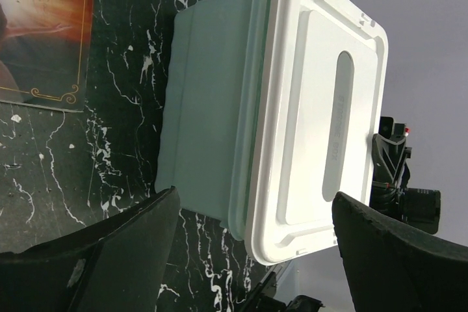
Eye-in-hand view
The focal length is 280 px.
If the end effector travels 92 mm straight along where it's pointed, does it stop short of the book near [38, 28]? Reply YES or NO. YES.
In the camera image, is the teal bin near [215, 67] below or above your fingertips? Above.
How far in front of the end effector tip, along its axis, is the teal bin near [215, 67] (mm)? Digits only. 187
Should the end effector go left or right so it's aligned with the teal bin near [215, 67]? left
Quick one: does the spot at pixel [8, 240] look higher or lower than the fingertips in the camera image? Lower.
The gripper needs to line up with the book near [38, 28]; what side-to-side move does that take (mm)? 173 to the left
